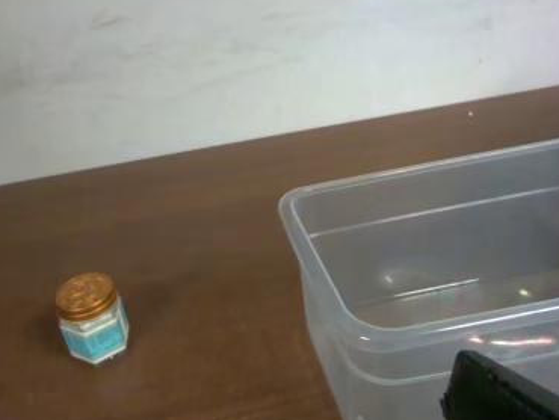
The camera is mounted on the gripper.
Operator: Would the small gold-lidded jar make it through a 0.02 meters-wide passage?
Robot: nope
